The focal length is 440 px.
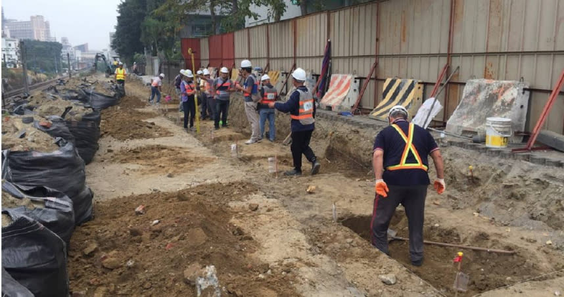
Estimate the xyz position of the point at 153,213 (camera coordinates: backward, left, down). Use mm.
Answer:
(-5426, 1600, 806)

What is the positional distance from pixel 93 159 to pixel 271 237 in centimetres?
581

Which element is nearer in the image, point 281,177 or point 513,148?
point 513,148

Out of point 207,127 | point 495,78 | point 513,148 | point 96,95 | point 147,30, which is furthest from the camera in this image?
point 147,30

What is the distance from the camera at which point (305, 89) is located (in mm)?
7520

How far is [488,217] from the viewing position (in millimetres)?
5375

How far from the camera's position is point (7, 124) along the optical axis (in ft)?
23.1

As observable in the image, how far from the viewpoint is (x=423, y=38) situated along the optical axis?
8805mm

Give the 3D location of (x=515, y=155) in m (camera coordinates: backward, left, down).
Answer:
(-5.74, -3.08, 0.09)

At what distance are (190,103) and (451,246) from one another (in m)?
9.77

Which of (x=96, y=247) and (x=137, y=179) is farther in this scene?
(x=137, y=179)

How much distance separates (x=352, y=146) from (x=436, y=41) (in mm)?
2587

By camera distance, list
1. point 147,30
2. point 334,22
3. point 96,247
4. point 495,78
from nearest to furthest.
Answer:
point 96,247 < point 495,78 < point 334,22 < point 147,30

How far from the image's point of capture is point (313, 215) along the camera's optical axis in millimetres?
5707

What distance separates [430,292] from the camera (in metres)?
3.81

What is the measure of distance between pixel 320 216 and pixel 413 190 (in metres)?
1.64

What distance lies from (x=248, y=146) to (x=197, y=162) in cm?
193

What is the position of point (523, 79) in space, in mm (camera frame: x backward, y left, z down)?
(-6785, -3760, -1069)

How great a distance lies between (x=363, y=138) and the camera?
27.8 ft

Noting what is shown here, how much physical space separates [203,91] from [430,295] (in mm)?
13705

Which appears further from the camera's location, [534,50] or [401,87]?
[401,87]

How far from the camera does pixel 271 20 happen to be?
89.0 feet

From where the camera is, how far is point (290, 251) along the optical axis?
4570mm
